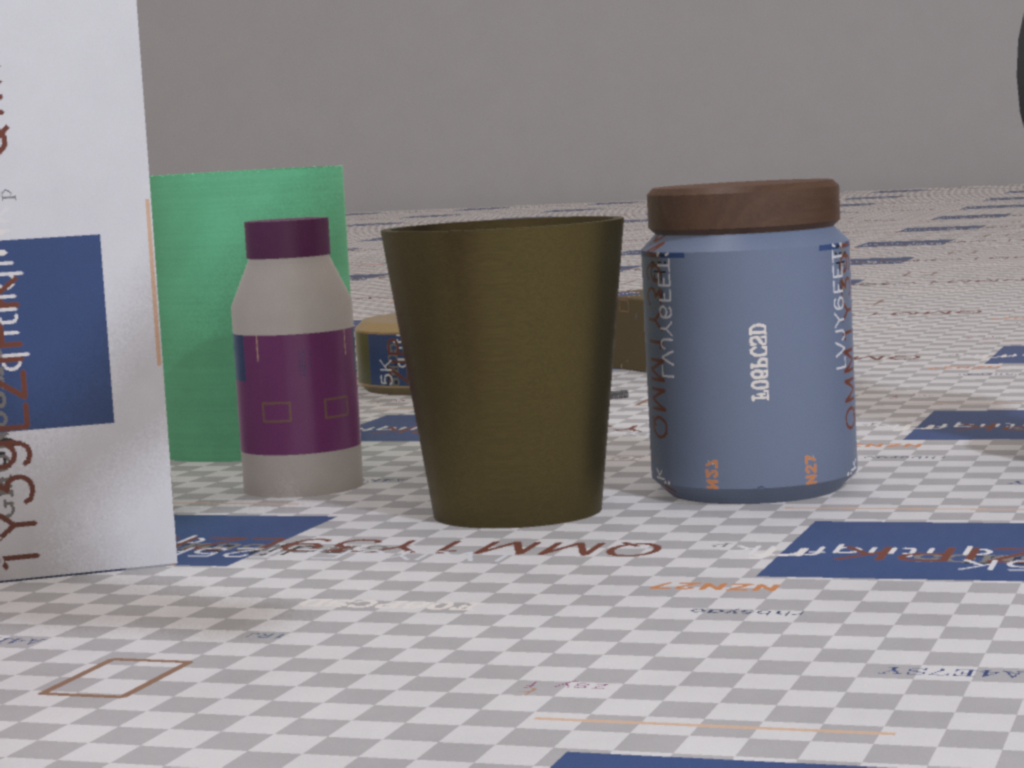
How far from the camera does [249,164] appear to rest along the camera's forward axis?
3.991 m

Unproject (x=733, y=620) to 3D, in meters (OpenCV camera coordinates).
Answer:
(0.054, 0.058, 0.524)

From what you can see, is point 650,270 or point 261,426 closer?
point 650,270

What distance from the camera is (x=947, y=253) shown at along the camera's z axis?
1.865 meters

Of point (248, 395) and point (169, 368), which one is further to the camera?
point (169, 368)

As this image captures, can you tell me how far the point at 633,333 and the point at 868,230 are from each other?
50.96 inches

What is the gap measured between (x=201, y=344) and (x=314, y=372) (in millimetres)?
109

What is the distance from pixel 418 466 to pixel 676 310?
0.159 m

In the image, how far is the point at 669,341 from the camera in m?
0.685

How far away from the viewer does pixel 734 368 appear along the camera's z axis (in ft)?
2.207

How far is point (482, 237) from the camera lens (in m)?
0.642

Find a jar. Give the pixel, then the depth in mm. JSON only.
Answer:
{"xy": [749, 341], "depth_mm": 671}

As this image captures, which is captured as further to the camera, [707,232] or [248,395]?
[248,395]

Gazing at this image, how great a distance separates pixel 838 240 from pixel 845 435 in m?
0.063

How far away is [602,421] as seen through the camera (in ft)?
2.213

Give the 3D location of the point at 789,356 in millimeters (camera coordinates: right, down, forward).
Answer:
(88, -9, 672)

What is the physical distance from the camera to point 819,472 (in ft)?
2.233

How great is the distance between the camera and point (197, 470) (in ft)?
2.693
